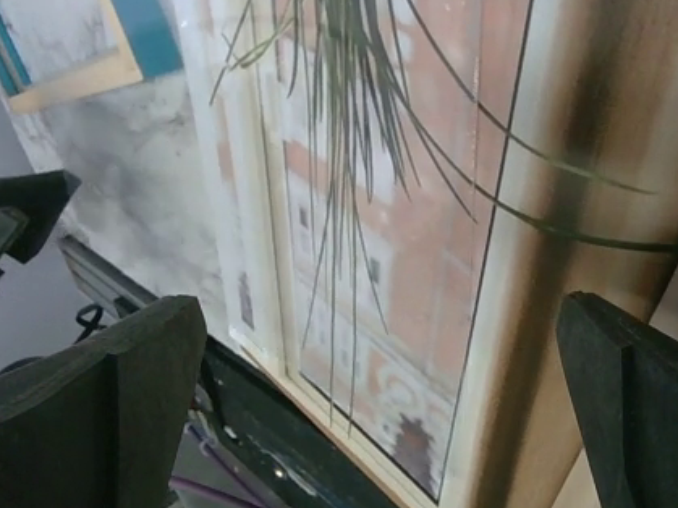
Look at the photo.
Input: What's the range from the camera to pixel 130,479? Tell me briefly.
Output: 115mm or so.
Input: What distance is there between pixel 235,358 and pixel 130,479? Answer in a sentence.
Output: I get 349mm.
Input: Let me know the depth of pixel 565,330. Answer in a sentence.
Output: I'd say 145mm.
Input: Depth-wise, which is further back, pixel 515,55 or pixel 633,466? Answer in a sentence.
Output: I'd go with pixel 515,55.
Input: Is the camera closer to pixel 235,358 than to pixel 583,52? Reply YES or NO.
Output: NO
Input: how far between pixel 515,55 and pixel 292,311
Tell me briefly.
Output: Close to 203mm.
